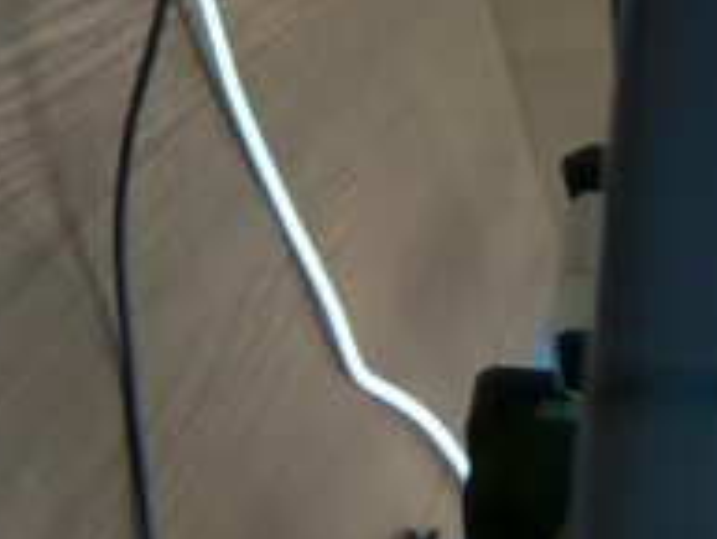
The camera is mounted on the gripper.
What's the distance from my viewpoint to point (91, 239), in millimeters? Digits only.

523

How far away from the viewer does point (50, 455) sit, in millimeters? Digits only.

492

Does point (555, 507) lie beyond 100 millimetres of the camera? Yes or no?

Yes.

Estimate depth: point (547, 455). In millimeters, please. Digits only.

232

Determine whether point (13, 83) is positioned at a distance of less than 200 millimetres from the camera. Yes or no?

No.

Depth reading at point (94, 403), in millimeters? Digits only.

517

